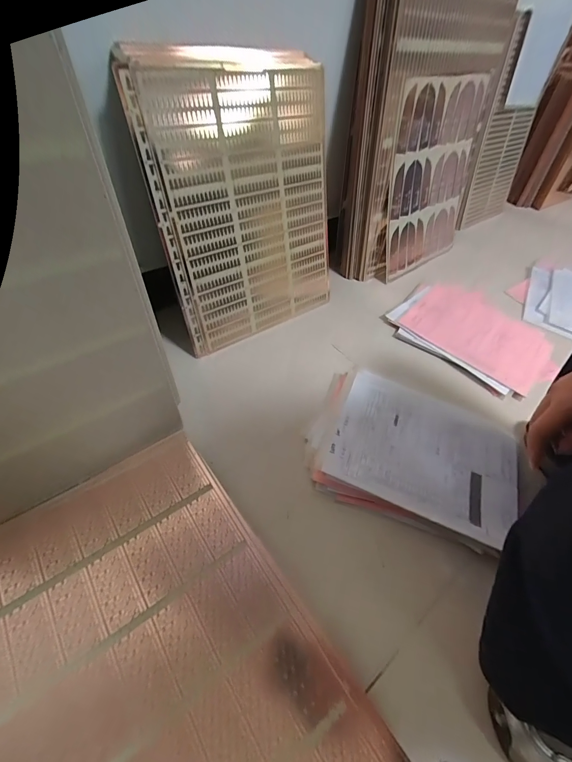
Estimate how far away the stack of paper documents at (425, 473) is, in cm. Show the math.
Edge pixels: (313, 423), (518, 507)
Physical size ≈ 37.1 cm
Size in the image = √((518 - 313)² + (507 - 423)²) = 222 px
Focal length ≈ 340 px
Depth = focal length × physical size / size in the image = 340 × 37.1 / 222 = 56.8 cm
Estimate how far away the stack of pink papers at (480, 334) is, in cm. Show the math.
Edge pixels: (408, 297), (552, 379)
Physical size ≈ 39.9 cm
Size in the image = √((552 - 408)² + (379 - 297)²) = 166 px
Depth = focal length × physical size / size in the image = 340 × 39.9 / 166 = 81.7 cm
